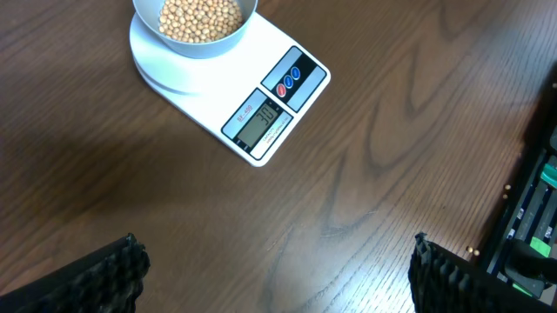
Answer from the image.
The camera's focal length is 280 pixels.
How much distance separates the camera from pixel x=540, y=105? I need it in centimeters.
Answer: 40 cm
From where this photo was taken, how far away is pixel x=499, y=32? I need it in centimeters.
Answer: 42 cm
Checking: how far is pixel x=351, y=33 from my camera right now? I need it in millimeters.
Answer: 384 mm
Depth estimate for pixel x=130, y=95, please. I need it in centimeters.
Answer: 33 cm
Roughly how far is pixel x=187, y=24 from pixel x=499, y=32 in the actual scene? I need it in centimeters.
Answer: 44 cm
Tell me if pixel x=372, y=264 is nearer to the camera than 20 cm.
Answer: Nope
